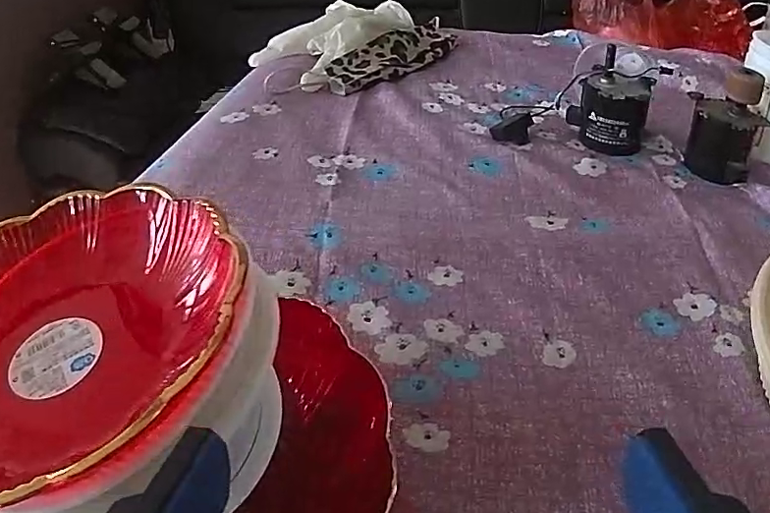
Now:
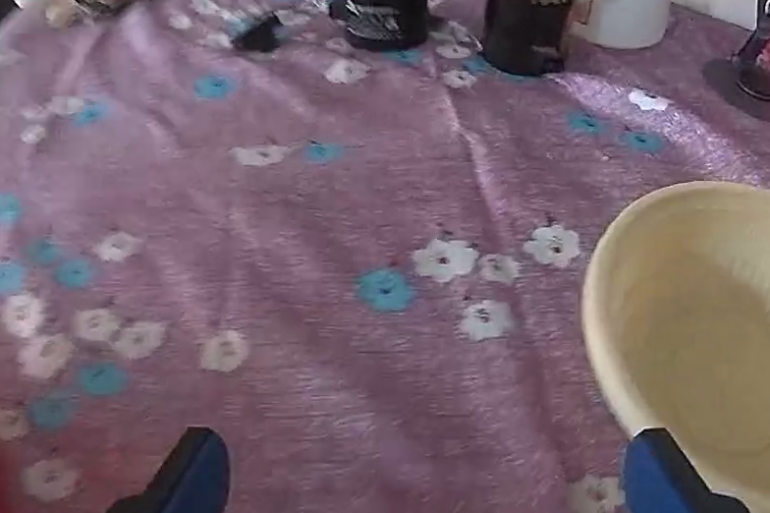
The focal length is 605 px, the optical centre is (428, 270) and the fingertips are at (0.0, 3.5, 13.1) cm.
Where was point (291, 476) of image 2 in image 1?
[621, 436]
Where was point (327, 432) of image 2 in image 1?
[641, 409]
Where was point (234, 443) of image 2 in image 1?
[577, 415]
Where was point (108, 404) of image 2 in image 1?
[472, 385]
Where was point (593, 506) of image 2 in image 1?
out of view
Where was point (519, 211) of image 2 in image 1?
[736, 278]
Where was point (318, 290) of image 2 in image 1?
[615, 319]
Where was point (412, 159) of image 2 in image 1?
[659, 237]
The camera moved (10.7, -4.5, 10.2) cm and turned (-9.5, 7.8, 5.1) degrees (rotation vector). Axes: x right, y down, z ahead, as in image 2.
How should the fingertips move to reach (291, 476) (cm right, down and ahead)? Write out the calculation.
In image 1: (621, 436)
Lens distortion: too large to triangulate
Depth by eye ≈ 19.6 cm
Right of the camera ≈ -4.7 cm
Down from the camera ≈ 7.1 cm
From the fingertips = (right, down, depth) - fingertips = (-4.7, 7.1, 19.6) - (0.0, 3.5, 13.1) = (-4.7, 3.6, 6.5) cm
If I closed now, would that point be between the fingertips? no
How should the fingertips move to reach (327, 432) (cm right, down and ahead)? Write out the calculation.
In image 1: (641, 409)
Lens distortion: too large to triangulate
Depth by eye ≈ 20.7 cm
Right of the camera ≈ -3.6 cm
Down from the camera ≈ 5.8 cm
From the fingertips = (right, down, depth) - fingertips = (-3.6, 5.8, 20.7) - (0.0, 3.5, 13.1) = (-3.6, 2.3, 7.6) cm
If I closed now, would that point be between the fingertips? no
